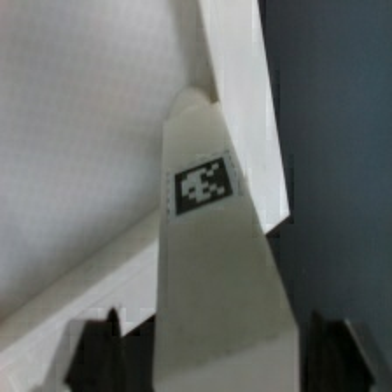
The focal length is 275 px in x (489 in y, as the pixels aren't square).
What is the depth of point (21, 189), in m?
0.179
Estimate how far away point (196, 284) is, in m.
0.079
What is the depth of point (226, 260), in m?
0.081
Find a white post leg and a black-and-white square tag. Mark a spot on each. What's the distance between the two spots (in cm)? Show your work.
White post leg: pixel (213, 263), depth ≈ 8.1 cm
Black-and-white square tag: pixel (203, 184), depth ≈ 10.7 cm
Offset in the image plane ≈ 1.4 cm
Depth offset = 10.7 − 8.1 = 2.6 cm
Distance = √(offset in the image plane² + depth offset²) = √(1.4² + 2.6²) = 3.0 cm
